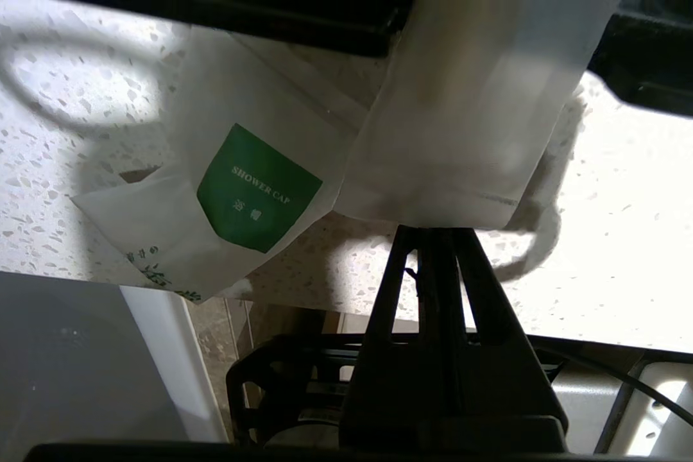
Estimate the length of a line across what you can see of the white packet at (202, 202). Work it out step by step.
Actual span ≈ 7.2 cm
Opposite edges: (149, 278), (288, 81)
Span in pixels = √((288 - 149)² + (278 - 81)²) = 241 px
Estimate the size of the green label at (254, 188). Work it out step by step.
Actual span ≈ 3.0 cm
Opposite edges: (221, 237), (279, 152)
Span in pixels = √((279 - 221)² + (237 - 152)²) = 103 px
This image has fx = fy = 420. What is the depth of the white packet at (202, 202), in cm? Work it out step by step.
Distance from the camera = focal length · actual span / span in pixels = 420 · 7.2 / 241 = 12.5 cm
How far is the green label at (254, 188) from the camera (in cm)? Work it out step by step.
Distance from the camera = focal length · actual span / span in pixels = 420 · 3.0 / 103 = 12.2 cm
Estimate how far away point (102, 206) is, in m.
0.128
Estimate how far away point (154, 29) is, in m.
0.121
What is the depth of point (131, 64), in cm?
12.8
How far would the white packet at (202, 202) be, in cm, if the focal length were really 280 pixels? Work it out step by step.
Distance from the camera = focal length · actual span / span in pixels = 280 · 7.2 / 241 = 8.4 cm
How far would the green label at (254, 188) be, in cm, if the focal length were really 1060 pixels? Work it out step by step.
Distance from the camera = focal length · actual span / span in pixels = 1060 · 3.0 / 103 = 30.9 cm
